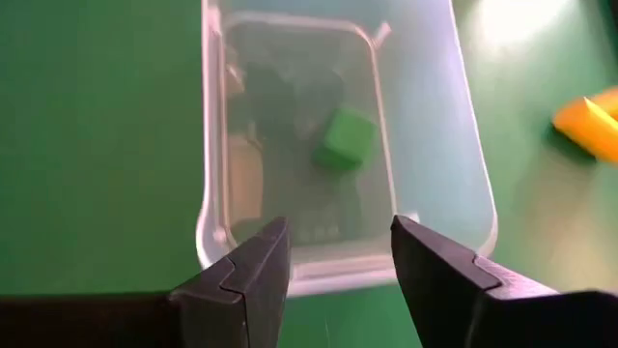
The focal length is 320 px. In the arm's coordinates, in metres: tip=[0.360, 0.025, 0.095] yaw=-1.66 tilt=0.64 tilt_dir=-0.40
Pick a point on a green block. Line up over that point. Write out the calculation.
Green block: at (345, 137)
Where the gripper would land: (297, 240)
Gap right in the image ≈ 0.022 m
Gap up in the image ≈ 0.059 m
Image right, in the arm's axes = (cos(yaw), sin(yaw)) = (cos(-1.66), sin(-1.66)) = (-0.089, -0.996)
Image up, in the arm's axes = (-sin(yaw), cos(yaw)) = (0.996, -0.089)
Move = gap right × image right + gap up × image up = 0.022 × (-0.089, -0.996) + 0.059 × (0.996, -0.089) = (0.057, -0.027) m
Goal = tip + move = (0.360, 0.025) + (0.057, -0.027) = (0.417, -0.002) m
Distance to move = √(0.057² + (-0.027)²) = 0.063 m
Already lined up (within 0.02 m)? 0.063 ≥ 0.02, so no
